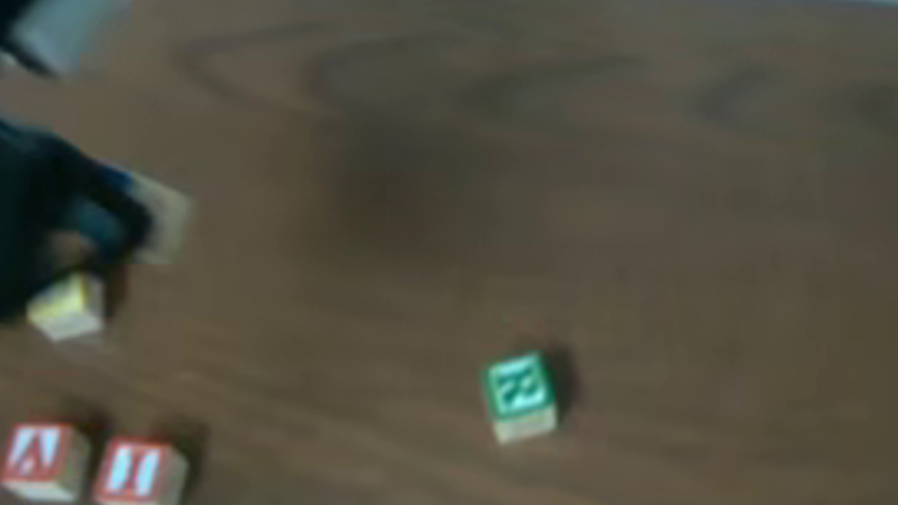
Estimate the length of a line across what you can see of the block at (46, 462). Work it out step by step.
Real size ≈ 3.9 cm
Edge pixels: (4, 462), (87, 462)
Size in the image = 87 − 4 = 83 px
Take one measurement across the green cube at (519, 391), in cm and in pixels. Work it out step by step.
Real size ≈ 4.0 cm
Edge pixels: (511, 361), (531, 438)
Size in the image = √((531 − 511)² + (438 − 361)²) = 80 px
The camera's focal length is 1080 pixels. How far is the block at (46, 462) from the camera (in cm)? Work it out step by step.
Distance from the camera = focal length × real size / size in the image = 1080 × 3.9 / 83 = 50.7 cm
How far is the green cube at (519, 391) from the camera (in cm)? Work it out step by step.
Distance from the camera = focal length × real size / size in the image = 1080 × 4.0 / 80 = 54.0 cm
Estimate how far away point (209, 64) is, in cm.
69.8
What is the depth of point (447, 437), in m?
0.538
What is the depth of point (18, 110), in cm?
69.7
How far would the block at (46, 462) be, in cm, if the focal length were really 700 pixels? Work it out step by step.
Distance from the camera = focal length × real size / size in the image = 700 × 3.9 / 83 = 32.9 cm
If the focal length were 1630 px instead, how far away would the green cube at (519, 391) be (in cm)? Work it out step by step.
Distance from the camera = focal length × real size / size in the image = 1630 × 4.0 / 80 = 81.5 cm
